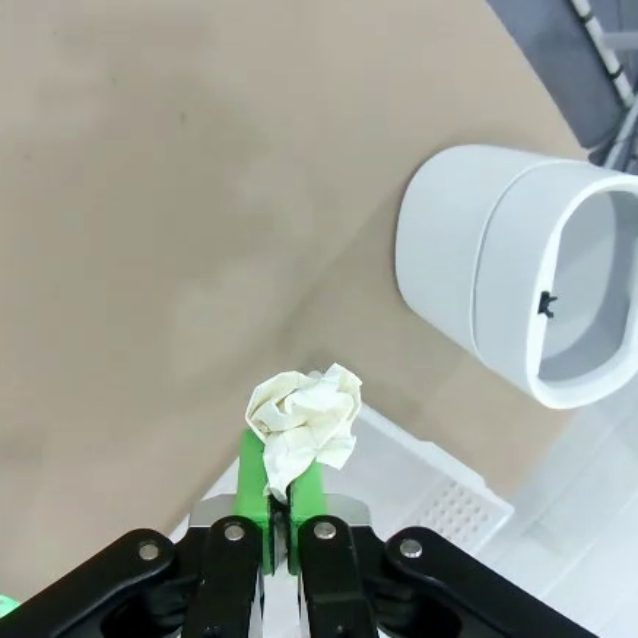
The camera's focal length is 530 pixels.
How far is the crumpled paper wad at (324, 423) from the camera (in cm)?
12.8
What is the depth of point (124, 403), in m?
0.333
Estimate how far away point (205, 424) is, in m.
0.358
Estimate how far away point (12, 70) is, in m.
0.237
